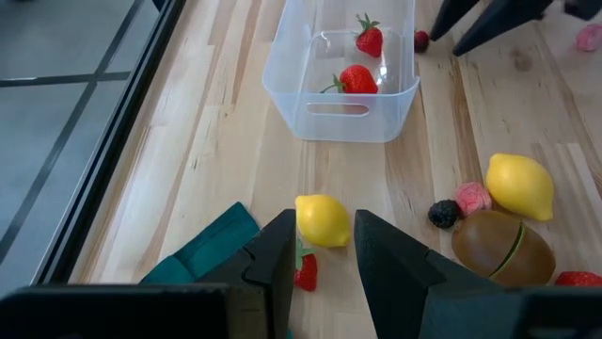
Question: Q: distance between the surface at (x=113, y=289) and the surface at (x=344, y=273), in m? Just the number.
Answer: 0.251

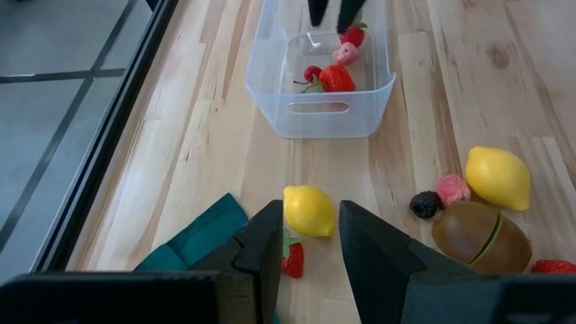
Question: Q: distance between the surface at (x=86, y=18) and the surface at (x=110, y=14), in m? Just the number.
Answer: 0.211

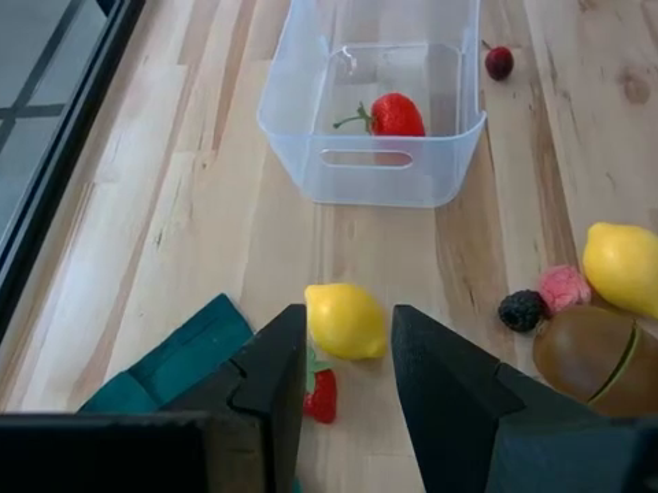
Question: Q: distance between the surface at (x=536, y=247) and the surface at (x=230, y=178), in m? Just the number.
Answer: 0.236

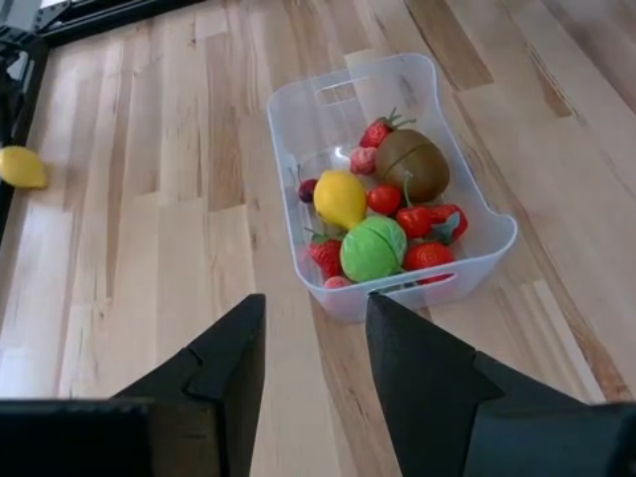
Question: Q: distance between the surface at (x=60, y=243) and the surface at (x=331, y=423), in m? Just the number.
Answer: 0.320

